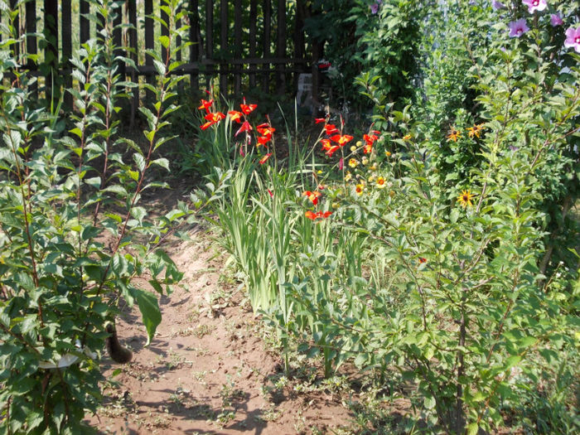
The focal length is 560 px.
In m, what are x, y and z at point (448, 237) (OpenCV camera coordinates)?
(0.69, 0.09, 2.42)

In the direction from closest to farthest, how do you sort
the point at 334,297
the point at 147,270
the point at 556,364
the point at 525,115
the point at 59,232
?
the point at 59,232 → the point at 525,115 → the point at 556,364 → the point at 334,297 → the point at 147,270

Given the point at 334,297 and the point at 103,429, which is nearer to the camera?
the point at 103,429

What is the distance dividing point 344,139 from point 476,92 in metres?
1.58

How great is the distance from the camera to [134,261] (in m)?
2.05

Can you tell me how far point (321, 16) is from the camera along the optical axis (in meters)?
5.98

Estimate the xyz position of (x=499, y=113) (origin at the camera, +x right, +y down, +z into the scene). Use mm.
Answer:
(789, -394, 2100)

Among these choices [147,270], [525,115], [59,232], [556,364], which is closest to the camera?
[59,232]

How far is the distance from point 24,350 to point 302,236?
1.75 meters

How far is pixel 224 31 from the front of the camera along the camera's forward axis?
6.27 m

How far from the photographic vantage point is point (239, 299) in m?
3.33

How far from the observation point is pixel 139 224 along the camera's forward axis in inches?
73.3

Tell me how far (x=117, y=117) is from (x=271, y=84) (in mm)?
1879

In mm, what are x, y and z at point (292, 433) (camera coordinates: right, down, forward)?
(9, 888, 2285)

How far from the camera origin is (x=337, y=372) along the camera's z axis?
2703mm

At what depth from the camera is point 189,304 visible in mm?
3439

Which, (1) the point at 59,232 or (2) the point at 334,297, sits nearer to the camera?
(1) the point at 59,232

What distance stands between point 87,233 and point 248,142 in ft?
6.80

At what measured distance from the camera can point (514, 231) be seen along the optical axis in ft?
5.89

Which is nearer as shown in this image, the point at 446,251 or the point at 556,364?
the point at 446,251

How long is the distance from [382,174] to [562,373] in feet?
5.70

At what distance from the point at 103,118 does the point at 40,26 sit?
2129 mm

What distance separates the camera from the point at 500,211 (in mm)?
2178
